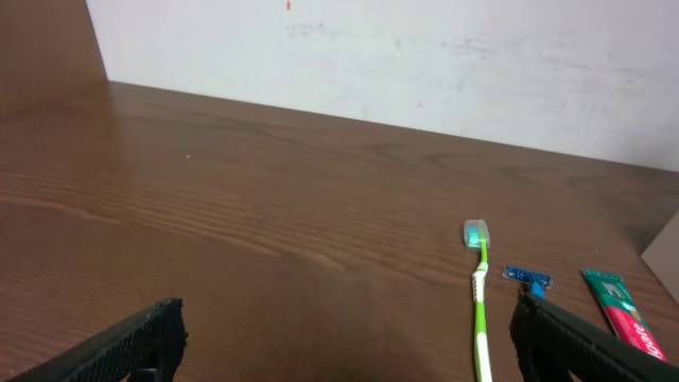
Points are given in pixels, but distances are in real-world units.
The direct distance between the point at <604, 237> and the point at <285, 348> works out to 38.2 cm.
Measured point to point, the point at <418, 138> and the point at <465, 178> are 12.6 cm apart.
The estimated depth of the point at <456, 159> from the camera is 52.5 cm.
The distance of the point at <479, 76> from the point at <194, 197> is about 45.1 cm.
